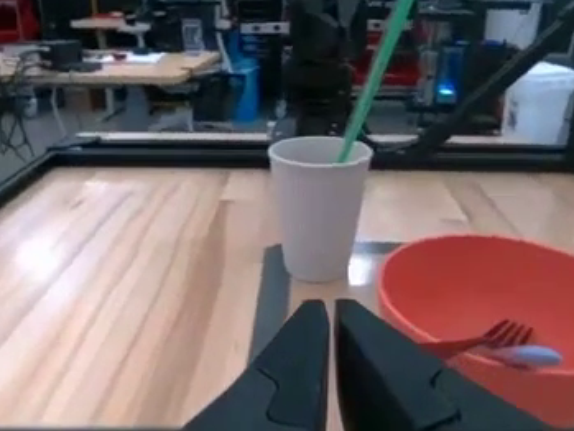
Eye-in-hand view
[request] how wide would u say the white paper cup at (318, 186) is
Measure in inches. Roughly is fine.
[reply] I'd put it at 3 inches.
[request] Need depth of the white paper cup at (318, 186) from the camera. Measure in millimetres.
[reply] Maybe 412 millimetres.
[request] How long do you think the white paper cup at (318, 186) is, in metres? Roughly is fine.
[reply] Roughly 0.13 metres at its longest.
